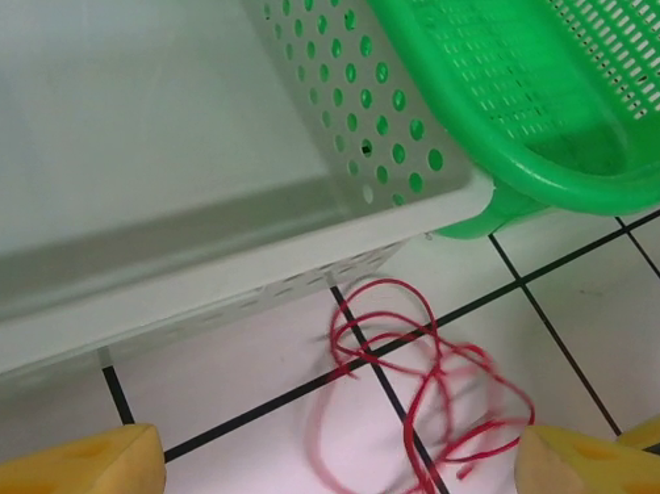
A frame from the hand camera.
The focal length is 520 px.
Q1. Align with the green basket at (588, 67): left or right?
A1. Right

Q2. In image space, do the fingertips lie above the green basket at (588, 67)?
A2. No

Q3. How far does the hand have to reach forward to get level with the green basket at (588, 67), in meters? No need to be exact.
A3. 0.32 meters

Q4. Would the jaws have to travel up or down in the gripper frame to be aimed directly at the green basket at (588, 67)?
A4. Up

